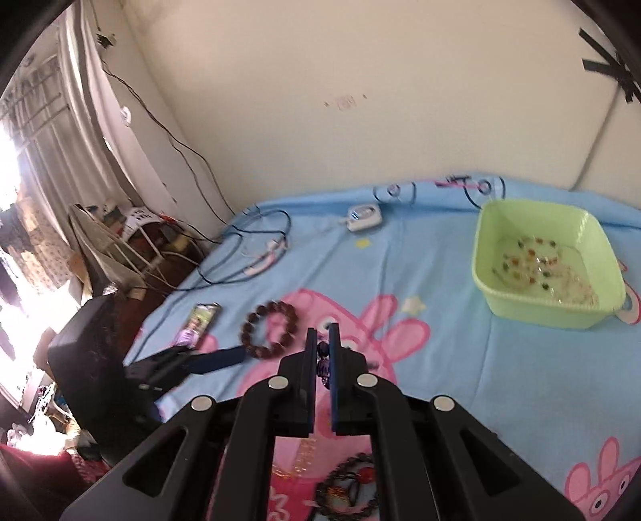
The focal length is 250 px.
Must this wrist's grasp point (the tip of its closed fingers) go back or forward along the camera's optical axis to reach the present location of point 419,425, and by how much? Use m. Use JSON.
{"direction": "back", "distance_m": 0.067}

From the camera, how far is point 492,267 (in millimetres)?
242

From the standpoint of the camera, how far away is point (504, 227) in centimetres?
25.8

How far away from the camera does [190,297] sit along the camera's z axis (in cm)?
49.2

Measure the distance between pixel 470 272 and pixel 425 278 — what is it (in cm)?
5.7

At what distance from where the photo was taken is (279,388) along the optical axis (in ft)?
0.243

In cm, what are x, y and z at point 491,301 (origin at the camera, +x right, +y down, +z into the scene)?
(15.7, 2.6, 18.8)

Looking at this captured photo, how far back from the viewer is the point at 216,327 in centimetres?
37.4

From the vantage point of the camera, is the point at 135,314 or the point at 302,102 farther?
the point at 135,314

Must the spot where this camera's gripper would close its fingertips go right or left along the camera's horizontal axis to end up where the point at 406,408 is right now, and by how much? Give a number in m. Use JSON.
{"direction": "right", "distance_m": 0.024}

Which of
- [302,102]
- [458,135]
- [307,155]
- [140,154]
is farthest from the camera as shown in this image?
[140,154]

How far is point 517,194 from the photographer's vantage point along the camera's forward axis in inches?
10.49

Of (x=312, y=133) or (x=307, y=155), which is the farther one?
(x=307, y=155)

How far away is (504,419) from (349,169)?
46.8 centimetres

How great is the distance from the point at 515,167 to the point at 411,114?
0.185 meters

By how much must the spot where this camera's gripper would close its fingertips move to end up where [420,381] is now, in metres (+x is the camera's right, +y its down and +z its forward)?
(0.087, 0.061, 0.065)

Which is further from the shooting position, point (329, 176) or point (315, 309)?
point (329, 176)

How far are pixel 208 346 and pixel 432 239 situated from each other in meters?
0.375

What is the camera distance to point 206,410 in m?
0.061

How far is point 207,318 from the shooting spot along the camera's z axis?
0.394 metres

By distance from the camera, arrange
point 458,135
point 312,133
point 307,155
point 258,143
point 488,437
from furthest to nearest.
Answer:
point 258,143 → point 307,155 → point 312,133 → point 458,135 → point 488,437

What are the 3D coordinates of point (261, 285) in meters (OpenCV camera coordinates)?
(-0.105, 0.020, 0.416)

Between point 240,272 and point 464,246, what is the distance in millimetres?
411

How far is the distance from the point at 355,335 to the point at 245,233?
18.38 inches

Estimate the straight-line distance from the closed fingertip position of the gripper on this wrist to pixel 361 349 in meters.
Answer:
0.132

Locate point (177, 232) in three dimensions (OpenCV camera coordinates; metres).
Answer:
(-0.491, -0.139, 0.723)

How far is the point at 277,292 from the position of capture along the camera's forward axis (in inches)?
15.01
